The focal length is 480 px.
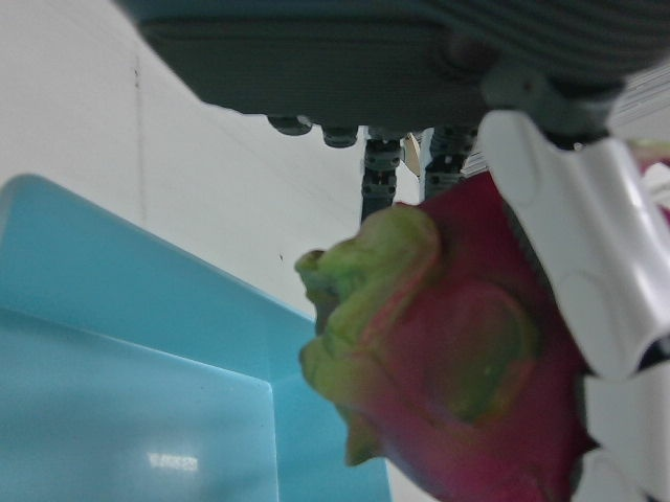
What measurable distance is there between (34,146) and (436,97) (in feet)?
1.04

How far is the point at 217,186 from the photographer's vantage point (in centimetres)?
49.3

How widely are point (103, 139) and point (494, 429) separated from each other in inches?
14.60

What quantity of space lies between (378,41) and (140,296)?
0.24m

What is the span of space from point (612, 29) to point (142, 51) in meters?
0.48

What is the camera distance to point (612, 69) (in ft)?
0.21

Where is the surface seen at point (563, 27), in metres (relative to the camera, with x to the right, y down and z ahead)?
(0.029, -0.028, 0.061)

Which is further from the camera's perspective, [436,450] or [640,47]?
[436,450]

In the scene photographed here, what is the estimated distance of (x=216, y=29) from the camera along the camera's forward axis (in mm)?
77

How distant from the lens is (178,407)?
346mm

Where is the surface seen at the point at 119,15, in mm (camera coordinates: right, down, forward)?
(-201, -217, 447)

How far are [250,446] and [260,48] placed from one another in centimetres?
38.2

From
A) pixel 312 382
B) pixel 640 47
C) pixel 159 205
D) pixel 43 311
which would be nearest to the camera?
pixel 640 47

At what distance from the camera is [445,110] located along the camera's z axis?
0.10 m

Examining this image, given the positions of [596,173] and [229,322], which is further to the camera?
[229,322]

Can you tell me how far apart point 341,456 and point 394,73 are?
0.38 m

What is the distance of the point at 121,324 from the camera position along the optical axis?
11.94 inches

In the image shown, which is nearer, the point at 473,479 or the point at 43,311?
the point at 473,479

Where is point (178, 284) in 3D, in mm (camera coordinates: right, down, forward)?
(-89, 20, 273)

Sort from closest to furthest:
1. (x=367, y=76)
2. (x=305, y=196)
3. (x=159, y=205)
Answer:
(x=367, y=76)
(x=159, y=205)
(x=305, y=196)

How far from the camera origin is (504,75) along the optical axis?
74 mm

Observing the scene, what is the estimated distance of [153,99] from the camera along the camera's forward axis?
450 mm

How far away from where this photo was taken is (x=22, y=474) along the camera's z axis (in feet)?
0.79
